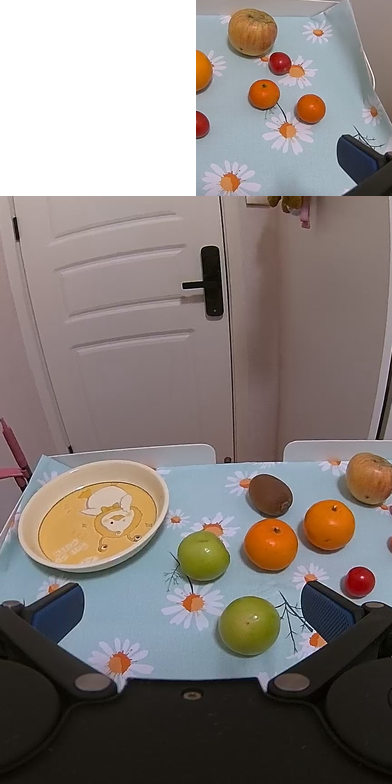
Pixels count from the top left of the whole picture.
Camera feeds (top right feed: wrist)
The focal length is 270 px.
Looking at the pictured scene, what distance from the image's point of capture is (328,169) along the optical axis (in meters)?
0.310

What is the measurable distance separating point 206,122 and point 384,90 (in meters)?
0.657

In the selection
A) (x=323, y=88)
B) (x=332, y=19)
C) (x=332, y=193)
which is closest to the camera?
(x=332, y=193)

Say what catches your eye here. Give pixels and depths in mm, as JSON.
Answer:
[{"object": "table", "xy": [361, 82], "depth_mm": 382}]

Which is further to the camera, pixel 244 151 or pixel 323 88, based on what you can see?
pixel 323 88

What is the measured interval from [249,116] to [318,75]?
12.3 centimetres

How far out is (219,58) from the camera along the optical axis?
39.4 cm

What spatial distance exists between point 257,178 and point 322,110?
0.371 feet

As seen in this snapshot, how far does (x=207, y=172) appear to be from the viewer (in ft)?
0.932

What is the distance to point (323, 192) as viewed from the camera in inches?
11.44

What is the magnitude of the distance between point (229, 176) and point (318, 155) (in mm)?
106

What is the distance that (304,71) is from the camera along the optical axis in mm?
402

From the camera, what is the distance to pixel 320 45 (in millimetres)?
442

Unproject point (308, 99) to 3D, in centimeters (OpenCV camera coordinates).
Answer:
(1.8, 0.2, 33.3)

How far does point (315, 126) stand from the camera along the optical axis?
0.344 meters

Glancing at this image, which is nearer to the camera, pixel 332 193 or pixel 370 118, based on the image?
pixel 332 193

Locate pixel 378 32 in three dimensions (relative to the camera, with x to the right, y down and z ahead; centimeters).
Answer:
(20.9, -15.4, 63.5)

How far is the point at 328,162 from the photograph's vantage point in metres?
0.315
